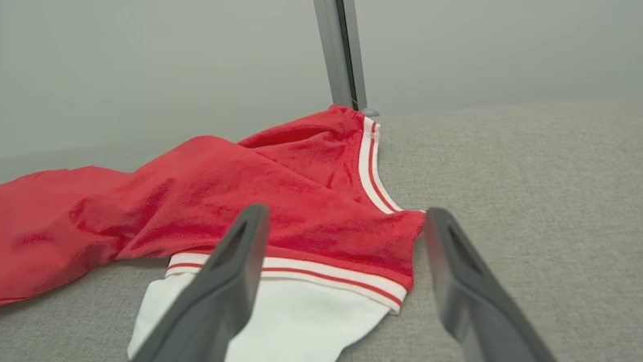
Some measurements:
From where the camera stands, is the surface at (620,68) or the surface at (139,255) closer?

the surface at (139,255)

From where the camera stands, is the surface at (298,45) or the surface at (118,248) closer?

the surface at (118,248)

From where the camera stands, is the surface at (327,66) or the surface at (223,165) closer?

the surface at (223,165)

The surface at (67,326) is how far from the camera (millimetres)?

261 mm

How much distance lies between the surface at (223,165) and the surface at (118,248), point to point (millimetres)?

95 mm

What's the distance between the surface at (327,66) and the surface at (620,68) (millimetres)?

491 mm

